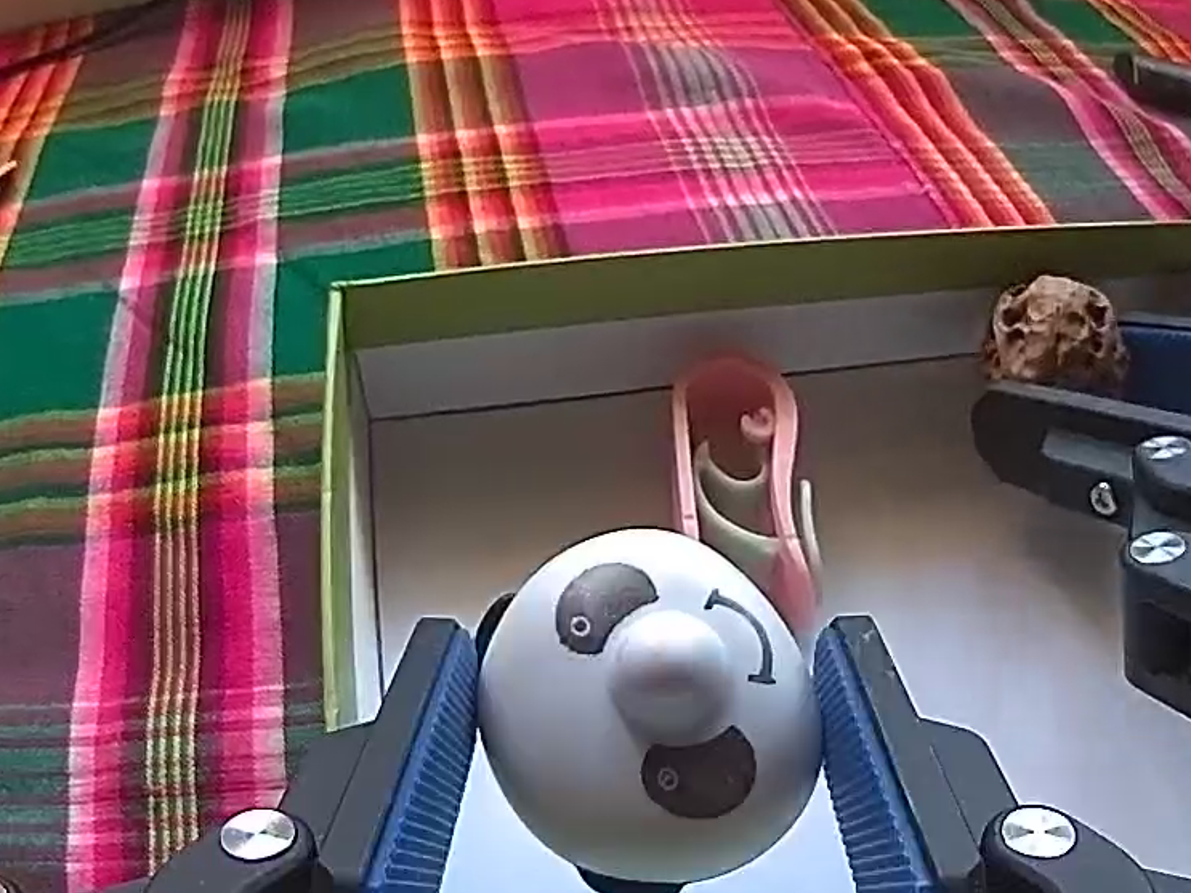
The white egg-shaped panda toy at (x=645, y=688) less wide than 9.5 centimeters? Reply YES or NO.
YES
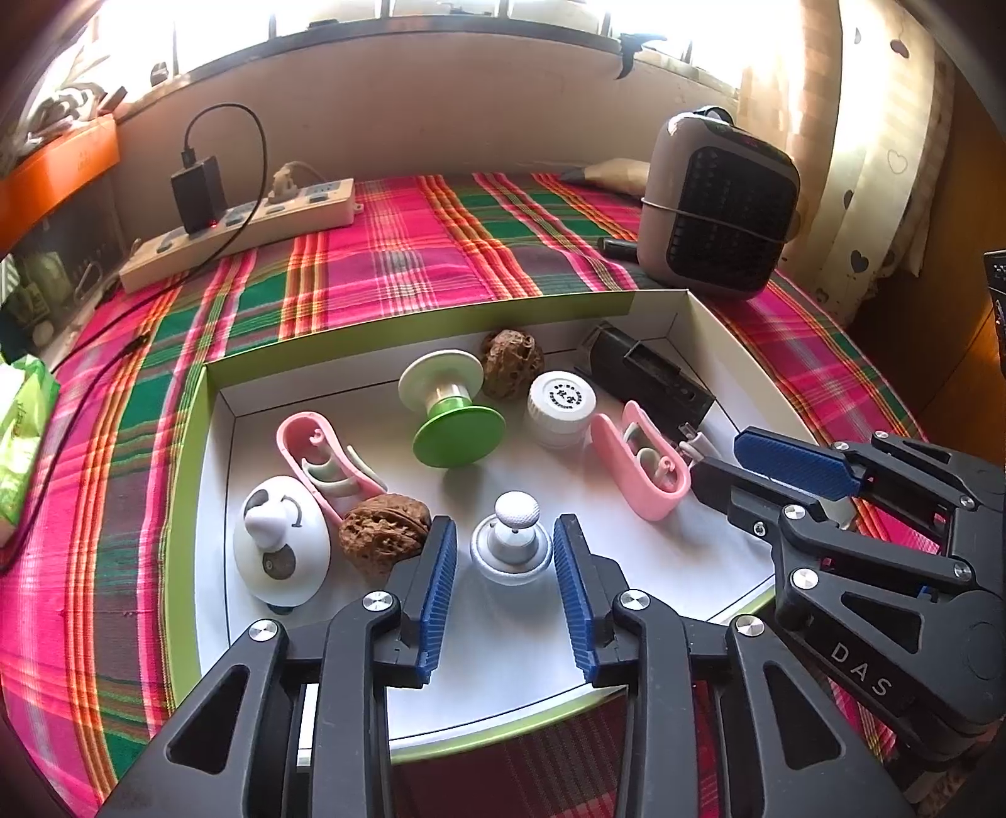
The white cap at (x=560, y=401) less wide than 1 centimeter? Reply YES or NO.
NO
